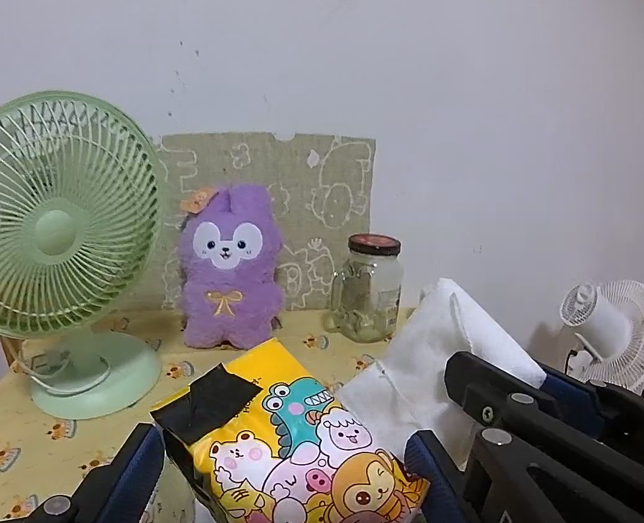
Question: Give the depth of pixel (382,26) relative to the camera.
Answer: 0.521 meters

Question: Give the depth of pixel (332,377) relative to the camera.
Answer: 0.446 meters

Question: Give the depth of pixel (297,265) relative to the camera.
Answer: 0.602 meters

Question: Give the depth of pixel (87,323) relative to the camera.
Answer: 0.309 meters

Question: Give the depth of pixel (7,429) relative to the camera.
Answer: 0.278 meters

